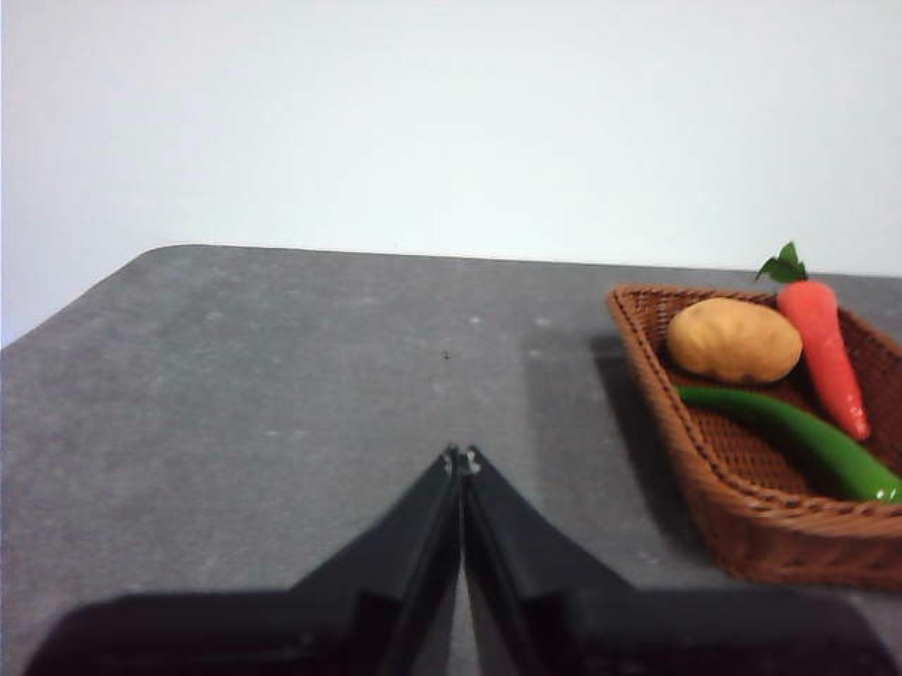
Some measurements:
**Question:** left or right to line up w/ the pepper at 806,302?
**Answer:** Right, judging by the image.

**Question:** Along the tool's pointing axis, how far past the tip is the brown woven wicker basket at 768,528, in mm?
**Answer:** 117 millimetres ahead.

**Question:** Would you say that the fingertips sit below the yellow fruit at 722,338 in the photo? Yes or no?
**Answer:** Yes.

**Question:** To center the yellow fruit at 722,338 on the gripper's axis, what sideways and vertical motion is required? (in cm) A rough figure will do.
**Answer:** To line the gripper up with the yellow fruit at 722,338 in its own frame, it should move 19 centimetres to the right and 9 centimetres down.

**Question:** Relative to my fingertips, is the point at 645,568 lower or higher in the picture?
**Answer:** In the picture, the point at 645,568 appears lower than the fingertips.

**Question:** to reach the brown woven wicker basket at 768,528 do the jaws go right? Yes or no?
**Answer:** Yes.

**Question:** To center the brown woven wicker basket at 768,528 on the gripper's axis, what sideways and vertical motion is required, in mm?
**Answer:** It's 133 millimetres to the right and 103 millimetres down in the gripper's frame.

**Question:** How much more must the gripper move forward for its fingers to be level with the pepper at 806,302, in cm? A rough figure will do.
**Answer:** Approx. 35 centimetres.

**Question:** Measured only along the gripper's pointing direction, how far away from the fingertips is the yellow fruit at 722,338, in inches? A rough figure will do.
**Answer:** Around 13 inches to go.

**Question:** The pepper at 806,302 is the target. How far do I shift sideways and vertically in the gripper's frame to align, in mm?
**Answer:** The in-plane displacement from the gripper axis to the pepper at 806,302 amounts to 262 millimetres to the right and 73 millimetres down.

